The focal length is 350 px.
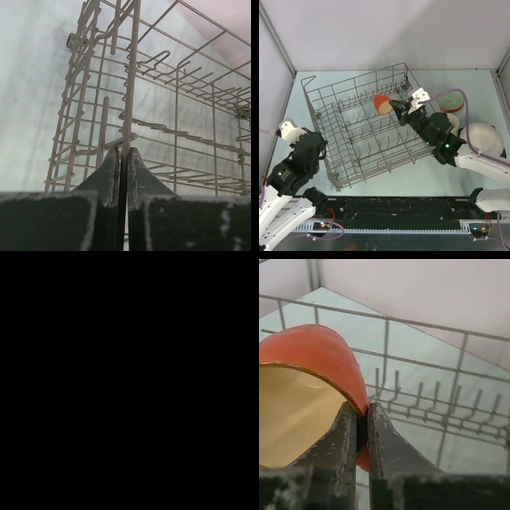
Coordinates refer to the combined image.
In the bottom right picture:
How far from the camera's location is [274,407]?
0.16m

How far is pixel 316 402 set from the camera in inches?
6.85

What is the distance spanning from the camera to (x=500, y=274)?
57.4 cm

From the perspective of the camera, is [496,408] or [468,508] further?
[496,408]

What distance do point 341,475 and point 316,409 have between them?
0.10 metres

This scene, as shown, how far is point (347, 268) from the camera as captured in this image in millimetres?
788

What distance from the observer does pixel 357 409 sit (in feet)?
0.43

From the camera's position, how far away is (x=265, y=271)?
76.0 centimetres

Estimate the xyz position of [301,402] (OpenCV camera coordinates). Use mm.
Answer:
(-42, 9, 171)

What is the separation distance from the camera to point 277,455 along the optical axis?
6.24 inches

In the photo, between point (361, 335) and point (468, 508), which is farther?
point (361, 335)

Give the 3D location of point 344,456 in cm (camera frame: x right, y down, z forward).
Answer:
(-1.1, 1.9, 8.9)

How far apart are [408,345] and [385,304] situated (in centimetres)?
13.3

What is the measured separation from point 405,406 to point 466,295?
243 millimetres

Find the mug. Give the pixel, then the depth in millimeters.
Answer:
(286, 385), 169 millimeters

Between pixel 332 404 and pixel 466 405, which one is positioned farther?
pixel 466 405

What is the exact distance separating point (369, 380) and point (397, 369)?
5.9cm

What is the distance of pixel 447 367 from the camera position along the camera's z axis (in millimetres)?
657
